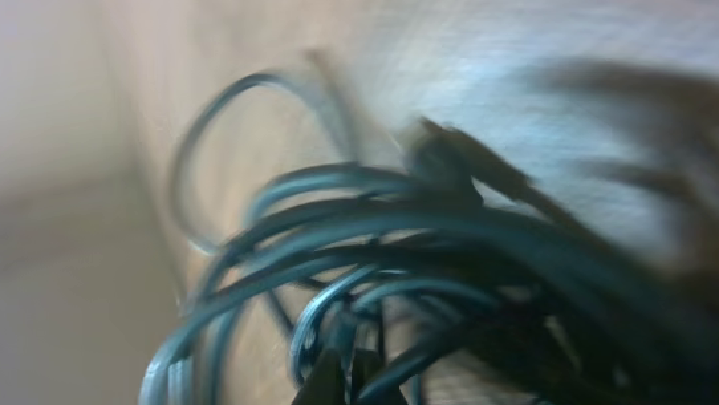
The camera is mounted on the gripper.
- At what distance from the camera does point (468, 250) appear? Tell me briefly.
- The distance from the camera to point (468, 250) is 10 cm.
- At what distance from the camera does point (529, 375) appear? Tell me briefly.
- The distance from the camera to point (529, 375) is 9 cm.
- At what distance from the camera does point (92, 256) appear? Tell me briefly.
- The distance from the camera to point (92, 256) is 72 cm.
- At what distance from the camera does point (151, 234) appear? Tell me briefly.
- The distance from the camera to point (151, 234) is 77 cm.
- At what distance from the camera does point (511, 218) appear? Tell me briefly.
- The distance from the camera to point (511, 218) is 9 cm.
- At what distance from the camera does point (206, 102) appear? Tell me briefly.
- The distance from the camera to point (206, 102) is 27 cm.
